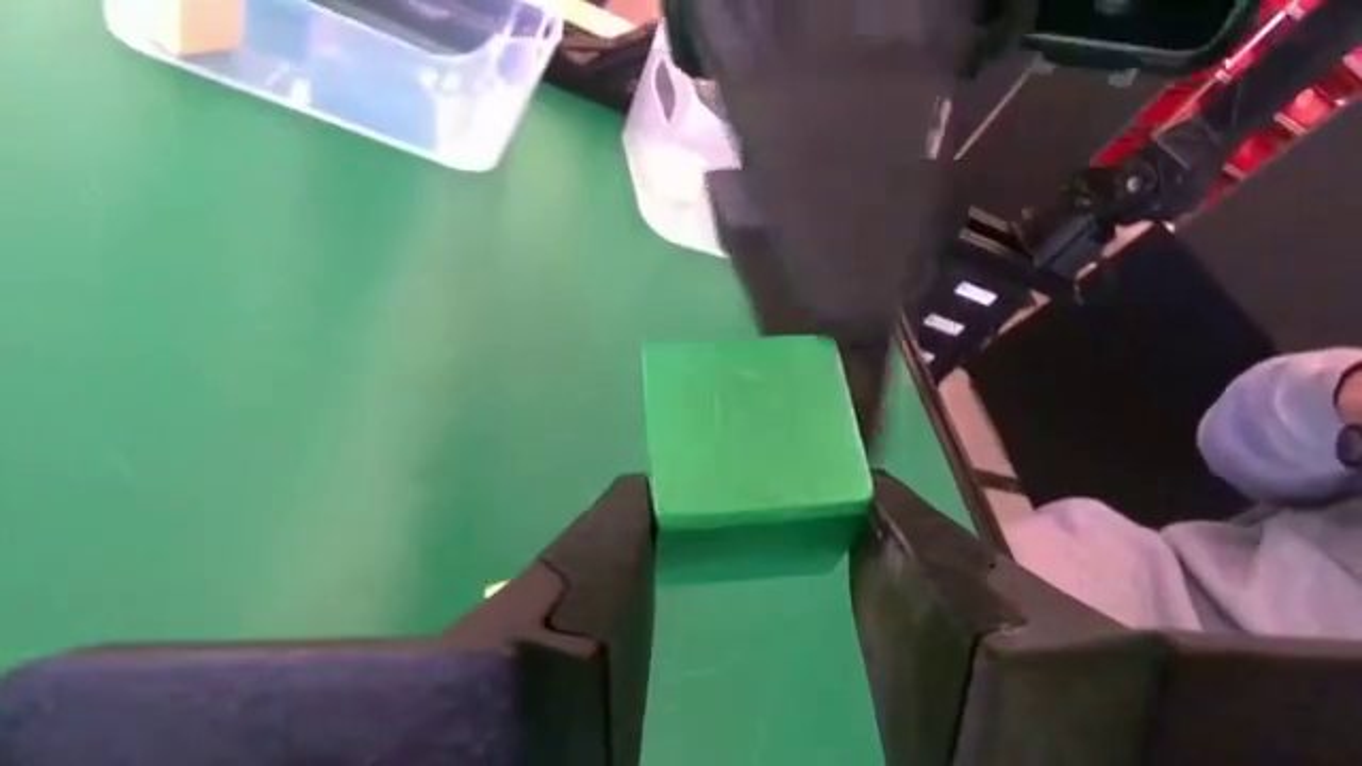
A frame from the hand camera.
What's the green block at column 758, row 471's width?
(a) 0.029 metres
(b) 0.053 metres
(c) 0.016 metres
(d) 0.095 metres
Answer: a
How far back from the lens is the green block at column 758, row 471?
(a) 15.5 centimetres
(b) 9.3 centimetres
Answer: b
